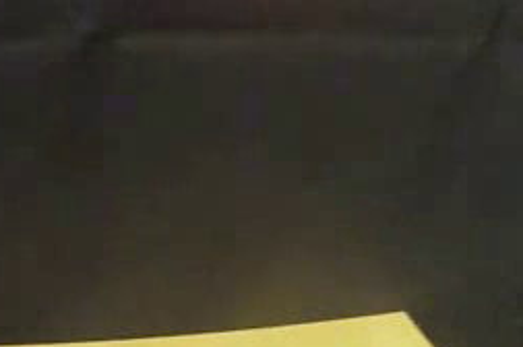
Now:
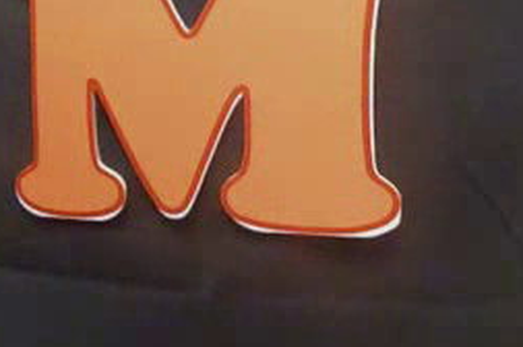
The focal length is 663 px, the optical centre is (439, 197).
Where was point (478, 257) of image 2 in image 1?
out of view
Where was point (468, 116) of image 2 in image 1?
out of view
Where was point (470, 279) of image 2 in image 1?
out of view
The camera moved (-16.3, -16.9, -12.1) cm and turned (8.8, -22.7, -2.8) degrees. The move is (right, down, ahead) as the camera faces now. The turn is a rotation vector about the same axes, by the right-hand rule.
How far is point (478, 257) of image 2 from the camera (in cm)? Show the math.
Match in image 1: out of view, so can't triangulate
Depth by eye ≈ 58.1 cm
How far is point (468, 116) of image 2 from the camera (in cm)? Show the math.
Match in image 1: out of view, so can't triangulate
Depth by eye ≈ 53.7 cm
